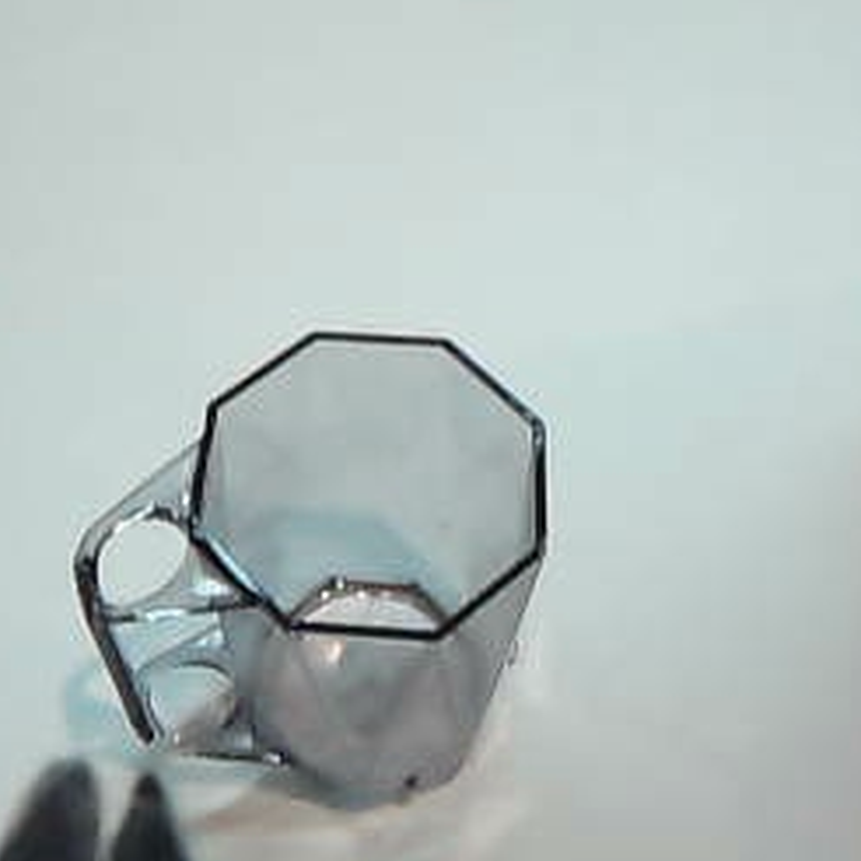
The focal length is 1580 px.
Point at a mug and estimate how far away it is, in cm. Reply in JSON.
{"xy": [355, 498], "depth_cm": 42.4}
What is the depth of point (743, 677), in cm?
42.4
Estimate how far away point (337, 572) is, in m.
0.44
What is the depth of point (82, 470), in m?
0.48
